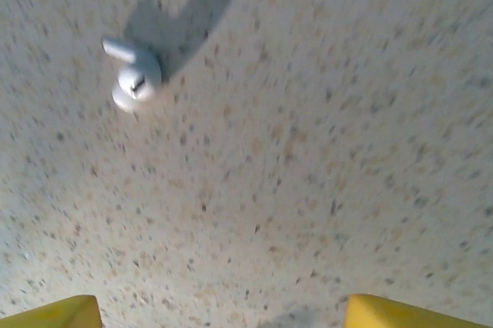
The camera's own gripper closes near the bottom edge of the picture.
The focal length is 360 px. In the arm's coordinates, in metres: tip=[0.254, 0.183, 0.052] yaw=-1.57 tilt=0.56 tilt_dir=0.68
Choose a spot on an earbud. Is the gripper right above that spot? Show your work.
Earbud: pixel (138, 81)
Going straight down, the gripper lands at: (262, 272)
Gap right in the picture: about -0.041 m
Gap up in the picture: about 0.070 m
Picture right, in the arm's axes = (cos(yaw), sin(yaw)) = (cos(-1.57), sin(-1.57)) = (0.001, -1.000)
Picture up, in the arm's axes = (-sin(yaw), cos(yaw)) = (1.000, 0.001)
Move = gap right * picture right + gap up * picture up = -0.041 * (0.001, -1.000) + 0.070 * (1.000, 0.001) = (0.070, 0.041) m
New position = tip + move = (0.254, 0.183) + (0.070, 0.041) = (0.324, 0.224) m
Length of the move = sqrt(0.070^2 + 0.041^2) = 0.081 m
Lined up (within 0.02 m)? 0.081 >= 0.02, so no
